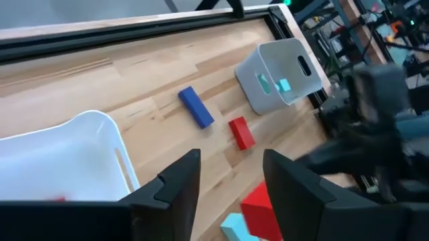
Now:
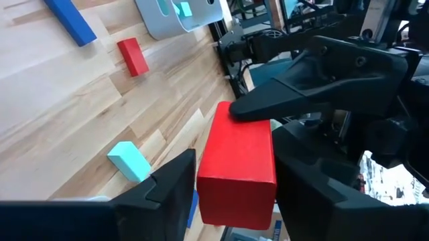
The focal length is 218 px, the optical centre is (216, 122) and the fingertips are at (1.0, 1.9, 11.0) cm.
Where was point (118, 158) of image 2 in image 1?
[230, 229]
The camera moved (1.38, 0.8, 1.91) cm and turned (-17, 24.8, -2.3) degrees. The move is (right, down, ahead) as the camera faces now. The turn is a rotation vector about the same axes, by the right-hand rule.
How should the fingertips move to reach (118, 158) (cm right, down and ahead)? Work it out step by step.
In image 1: (230, 229)
Lens distortion: small, but there's too little parallax to triangulate reliably
Depth ≈ 32.3 cm
Right of the camera = (x - centre x) × depth / focal length = (118 - 216) × 32.3 / 218 = -14.5 cm
Down from the camera = (y - centre y) × depth / focal length = (158 - 122) × 32.3 / 218 = 5.3 cm
Offset = (right, down, depth) - fingertips = (-14.5, 5.3, 32.3) - (1.0, 1.9, 11.0) = (-15.5, 3.4, 21.3) cm
Between the fingers? no
